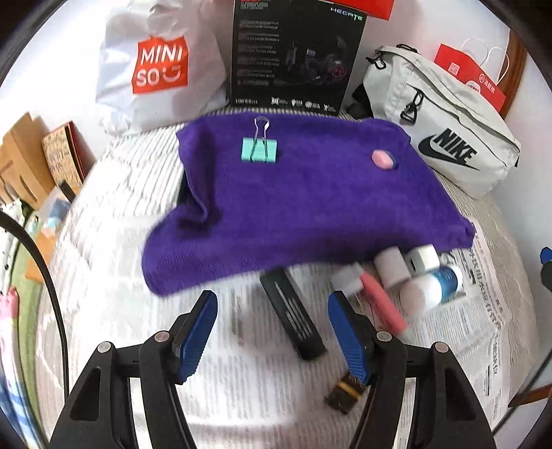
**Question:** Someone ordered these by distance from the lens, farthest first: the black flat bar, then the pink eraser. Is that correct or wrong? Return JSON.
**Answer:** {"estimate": "wrong"}

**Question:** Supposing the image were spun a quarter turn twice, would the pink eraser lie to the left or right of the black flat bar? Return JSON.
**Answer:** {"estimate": "left"}

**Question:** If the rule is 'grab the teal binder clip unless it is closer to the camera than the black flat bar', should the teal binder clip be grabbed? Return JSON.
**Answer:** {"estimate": "yes"}

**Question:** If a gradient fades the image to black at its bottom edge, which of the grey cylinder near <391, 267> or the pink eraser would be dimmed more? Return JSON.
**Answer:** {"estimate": "the grey cylinder"}

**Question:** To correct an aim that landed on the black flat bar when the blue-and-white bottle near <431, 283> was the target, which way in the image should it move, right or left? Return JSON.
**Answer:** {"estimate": "right"}

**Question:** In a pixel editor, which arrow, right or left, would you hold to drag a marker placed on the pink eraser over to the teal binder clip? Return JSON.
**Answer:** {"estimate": "left"}

